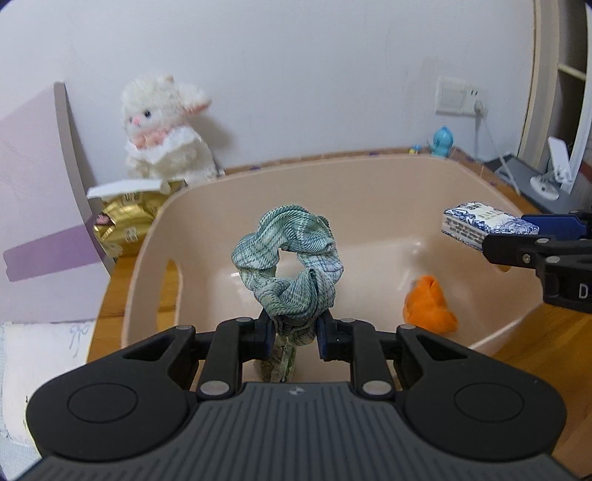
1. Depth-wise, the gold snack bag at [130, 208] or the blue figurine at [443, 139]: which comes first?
The gold snack bag.
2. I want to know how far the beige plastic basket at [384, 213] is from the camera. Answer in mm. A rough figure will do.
293 millimetres.
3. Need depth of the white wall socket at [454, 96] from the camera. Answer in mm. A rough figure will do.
499 millimetres.
